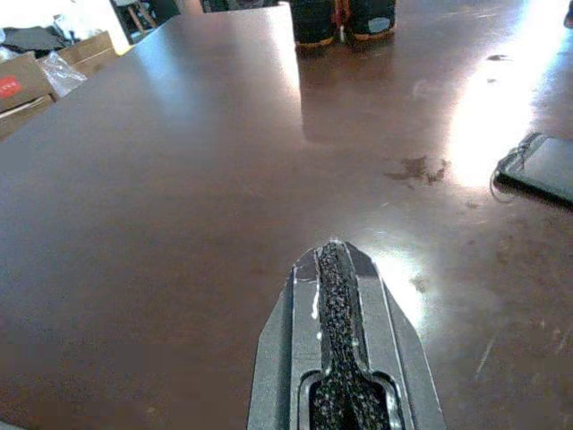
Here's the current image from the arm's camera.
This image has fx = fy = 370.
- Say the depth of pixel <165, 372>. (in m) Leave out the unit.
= 0.187
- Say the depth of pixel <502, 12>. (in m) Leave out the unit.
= 0.464
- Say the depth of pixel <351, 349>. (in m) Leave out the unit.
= 0.070
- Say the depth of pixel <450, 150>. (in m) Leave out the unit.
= 0.280
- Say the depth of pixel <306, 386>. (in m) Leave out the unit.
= 0.064
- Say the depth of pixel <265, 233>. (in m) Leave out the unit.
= 0.249
